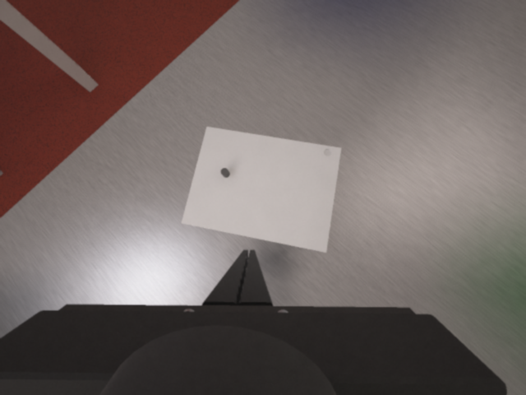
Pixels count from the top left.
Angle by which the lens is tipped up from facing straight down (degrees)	12 degrees
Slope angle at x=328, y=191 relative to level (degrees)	0 degrees
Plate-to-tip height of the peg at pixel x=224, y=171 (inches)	0.5 in
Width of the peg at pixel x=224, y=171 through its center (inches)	0.5 in
